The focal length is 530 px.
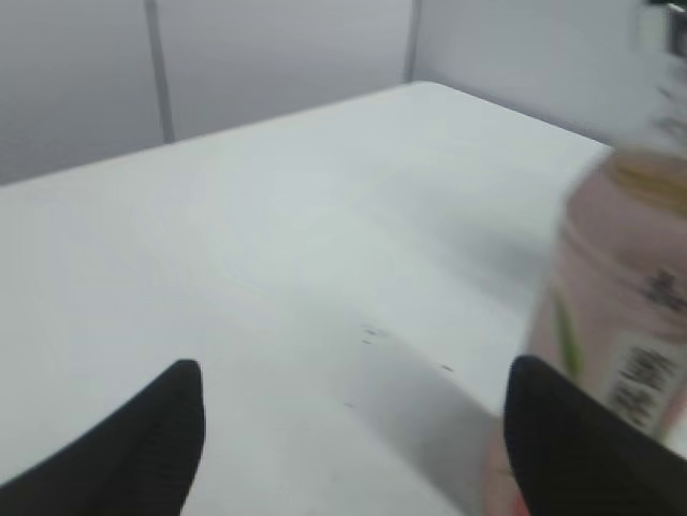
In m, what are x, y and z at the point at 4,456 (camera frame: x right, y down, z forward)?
(-0.172, 0.110, 0.270)

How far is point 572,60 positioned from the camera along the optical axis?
0.732 m

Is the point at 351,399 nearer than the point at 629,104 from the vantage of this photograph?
Yes

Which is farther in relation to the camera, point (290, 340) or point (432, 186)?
point (432, 186)

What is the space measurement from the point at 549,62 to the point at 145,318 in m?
0.655

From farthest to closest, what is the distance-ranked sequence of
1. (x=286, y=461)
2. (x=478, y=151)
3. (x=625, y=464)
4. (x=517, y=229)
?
(x=478, y=151), (x=517, y=229), (x=286, y=461), (x=625, y=464)

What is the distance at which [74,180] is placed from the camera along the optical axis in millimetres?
510

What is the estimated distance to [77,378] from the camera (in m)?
0.318

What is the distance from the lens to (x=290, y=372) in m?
0.335

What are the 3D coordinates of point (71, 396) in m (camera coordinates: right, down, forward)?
(-0.157, 0.089, 0.307)

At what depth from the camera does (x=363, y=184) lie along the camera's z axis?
0.549 metres

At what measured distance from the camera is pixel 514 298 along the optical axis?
421mm

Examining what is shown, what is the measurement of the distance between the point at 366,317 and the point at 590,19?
0.558 meters

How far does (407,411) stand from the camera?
319mm

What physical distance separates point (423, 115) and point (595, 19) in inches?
9.80

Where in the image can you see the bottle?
(618, 323)

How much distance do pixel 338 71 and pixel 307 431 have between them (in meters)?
0.625

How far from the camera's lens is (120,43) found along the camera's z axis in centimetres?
59.0
